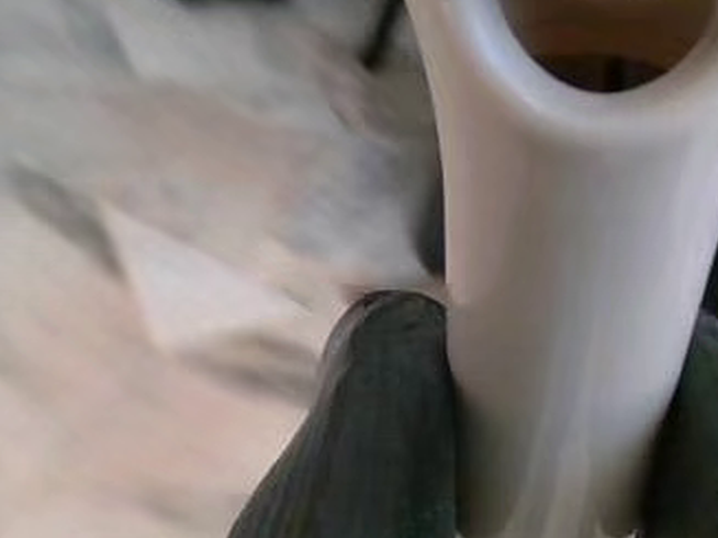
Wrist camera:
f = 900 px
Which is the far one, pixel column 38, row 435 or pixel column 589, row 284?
Pixel column 38, row 435.
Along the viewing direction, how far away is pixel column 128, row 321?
~1.064 metres.
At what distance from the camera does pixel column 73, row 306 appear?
~1.061 metres.
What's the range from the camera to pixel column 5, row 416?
~0.951 metres.
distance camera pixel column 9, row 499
~0.901 metres.
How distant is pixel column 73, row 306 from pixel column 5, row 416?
~0.156 metres.
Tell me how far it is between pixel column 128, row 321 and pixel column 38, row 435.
~0.171 metres.
